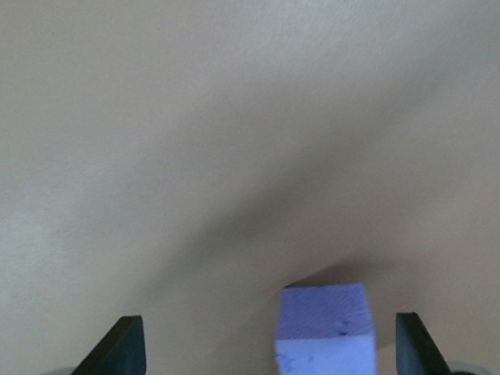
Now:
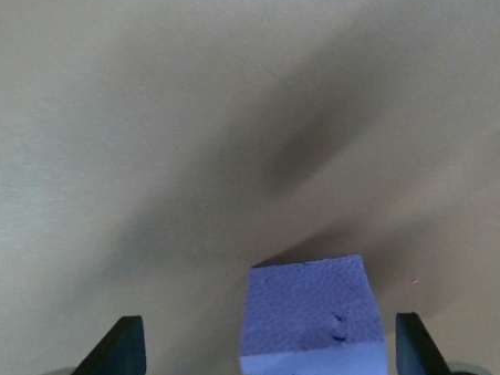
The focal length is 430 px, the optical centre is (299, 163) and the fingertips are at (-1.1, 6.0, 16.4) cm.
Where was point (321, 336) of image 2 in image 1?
[331, 331]
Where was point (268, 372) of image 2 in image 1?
[293, 353]
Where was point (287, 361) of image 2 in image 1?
[306, 346]
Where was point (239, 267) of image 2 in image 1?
[274, 287]
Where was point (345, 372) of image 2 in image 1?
[346, 358]
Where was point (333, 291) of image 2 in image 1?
[341, 305]
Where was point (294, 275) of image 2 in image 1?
[314, 294]
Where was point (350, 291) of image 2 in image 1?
[353, 305]
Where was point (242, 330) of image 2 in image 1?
[277, 325]
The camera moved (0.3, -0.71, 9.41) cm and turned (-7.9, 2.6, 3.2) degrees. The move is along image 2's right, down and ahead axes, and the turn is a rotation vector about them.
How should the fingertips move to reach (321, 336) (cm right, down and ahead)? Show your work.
Match in image 1: (331, 331)
Lens distortion: small
Without the rotation = (331, 331) rotated by (7.9, -2.6, -3.2) degrees = (318, 264)
Shift in y = 264 - 336 = -72 px
Pixels from centre = 264 - 163 = 101 px
Depth = (focal length * move down - pixels from centre * move ahead) / shift = (430 * (-0.71) - 101 * 9.41) / (-72) = (-305.3 - 950.41) / (-72) = -1255.71 / (-72) = 17.4 cm
Right of the camera = (x - centre x) * depth / focal length = (321 - 299) * 17.4 / 430 = 0.9 cm
Down from the camera = (y - centre y) * depth / focal length = (336 - 163) * 17.4 / 430 = 7.0 cm
From the fingertips = (right, down, depth) - fingertips = (0.9, 7.0, 17.4) - (-1.1, 6.0, 16.4) = (2.0, 1.0, 1.0) cm
Would the fingertips close on that exact spot? maybe
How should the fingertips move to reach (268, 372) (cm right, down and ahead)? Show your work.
Match in image 1: (293, 353)
Lens distortion: small
Without the rotation = (293, 353) rotated by (7.9, -2.6, -3.2) degrees = (283, 287)
Shift in y = 287 - 372 = -85 px
Pixels from centre = 287 - 163 = 124 px
Depth = (focal length * move down - pixels from centre * move ahead) / shift = (430 * (-0.71) - 124 * 9.41) / (-85) = (-305.3 - 1166.84) / (-85) = -1472.14 / (-85) = 17.3 cm
Right of the camera = (x - centre x) * depth / focal length = (268 - 299) * 17.3 / 430 = -1.2 cm
Down from the camera = (y - centre y) * depth / focal length = (372 - 163) * 17.3 / 430 = 8.4 cm
From the fingertips = (right, down, depth) - fingertips = (-1.2, 8.4, 17.3) - (-1.1, 6.0, 16.4) = (-0.1, 2.4, 0.9) cm
Would the fingertips close on that exact spot? no
